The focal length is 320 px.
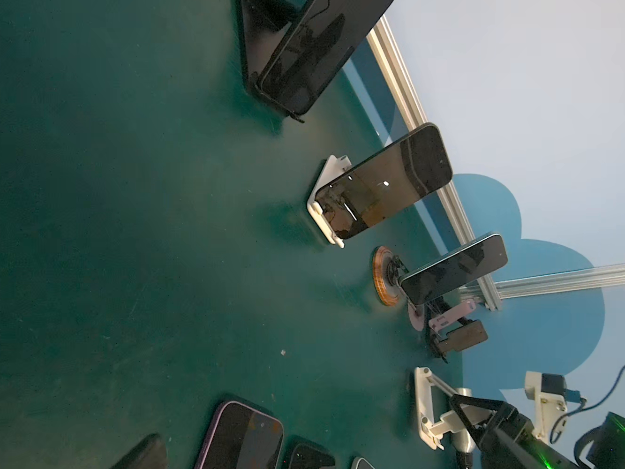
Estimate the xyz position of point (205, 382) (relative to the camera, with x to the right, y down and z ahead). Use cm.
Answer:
(-7.9, 10.3, 22.7)

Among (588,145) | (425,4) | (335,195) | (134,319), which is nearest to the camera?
(134,319)

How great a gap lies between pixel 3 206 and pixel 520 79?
2.096 feet

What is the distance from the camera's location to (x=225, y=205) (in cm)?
28.1

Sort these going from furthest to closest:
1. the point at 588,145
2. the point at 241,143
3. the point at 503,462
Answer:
the point at 588,145 → the point at 241,143 → the point at 503,462

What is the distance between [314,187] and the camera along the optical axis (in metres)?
0.386

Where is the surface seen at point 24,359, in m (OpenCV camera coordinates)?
(-0.144, 0.058, 0.158)

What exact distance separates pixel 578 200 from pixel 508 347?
0.377m

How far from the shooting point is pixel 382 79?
1.789 ft

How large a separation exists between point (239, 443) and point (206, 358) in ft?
0.218

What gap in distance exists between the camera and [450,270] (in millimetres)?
425

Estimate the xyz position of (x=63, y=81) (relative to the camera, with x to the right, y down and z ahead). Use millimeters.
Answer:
(-151, -86, 206)

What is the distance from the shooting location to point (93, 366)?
179mm

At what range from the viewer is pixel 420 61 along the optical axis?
525mm

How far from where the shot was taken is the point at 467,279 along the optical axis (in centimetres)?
43.7

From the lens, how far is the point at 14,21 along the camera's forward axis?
0.195 meters

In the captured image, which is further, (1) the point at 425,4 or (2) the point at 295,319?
(1) the point at 425,4

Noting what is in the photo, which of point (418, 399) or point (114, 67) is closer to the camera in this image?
point (114, 67)

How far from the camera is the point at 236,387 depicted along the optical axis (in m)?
0.245

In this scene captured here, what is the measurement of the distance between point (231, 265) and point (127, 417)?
0.122 m

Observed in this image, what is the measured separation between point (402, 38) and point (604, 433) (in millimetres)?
542

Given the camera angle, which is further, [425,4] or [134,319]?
[425,4]

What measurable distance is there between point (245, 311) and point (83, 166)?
14.7cm
